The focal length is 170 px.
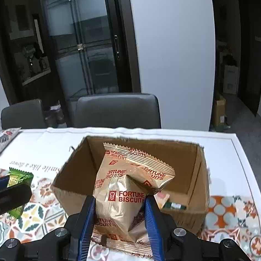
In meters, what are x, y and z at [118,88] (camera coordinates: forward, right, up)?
(1.460, -0.101, 0.373)

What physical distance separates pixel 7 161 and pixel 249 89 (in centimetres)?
328.7

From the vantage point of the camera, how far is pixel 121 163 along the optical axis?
120mm

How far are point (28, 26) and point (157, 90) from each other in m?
2.46

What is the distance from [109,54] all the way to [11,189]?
142.1cm

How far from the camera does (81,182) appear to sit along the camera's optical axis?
32.5 centimetres

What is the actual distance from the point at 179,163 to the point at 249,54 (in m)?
3.13

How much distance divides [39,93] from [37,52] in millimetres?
1194

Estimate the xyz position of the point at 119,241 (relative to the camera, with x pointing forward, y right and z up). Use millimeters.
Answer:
(95, -6, -72)

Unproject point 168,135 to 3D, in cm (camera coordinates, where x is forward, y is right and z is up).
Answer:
(59.2, 13.4, -1.6)

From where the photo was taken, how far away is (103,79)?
58.09 inches

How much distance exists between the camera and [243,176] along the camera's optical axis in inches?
15.34

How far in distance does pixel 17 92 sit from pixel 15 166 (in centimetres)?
165.0

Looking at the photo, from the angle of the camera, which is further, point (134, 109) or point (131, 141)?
point (134, 109)

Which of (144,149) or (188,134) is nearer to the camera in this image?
(144,149)

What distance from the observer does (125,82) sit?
4.648 ft

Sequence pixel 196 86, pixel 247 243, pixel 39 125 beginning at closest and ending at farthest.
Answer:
pixel 247 243 < pixel 39 125 < pixel 196 86

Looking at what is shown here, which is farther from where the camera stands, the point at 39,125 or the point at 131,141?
the point at 39,125

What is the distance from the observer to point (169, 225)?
3.04 inches

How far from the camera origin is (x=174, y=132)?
60.7cm

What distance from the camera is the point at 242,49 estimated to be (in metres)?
2.45

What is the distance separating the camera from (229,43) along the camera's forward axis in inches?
109.96

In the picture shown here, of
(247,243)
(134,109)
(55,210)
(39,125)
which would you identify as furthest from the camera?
(39,125)
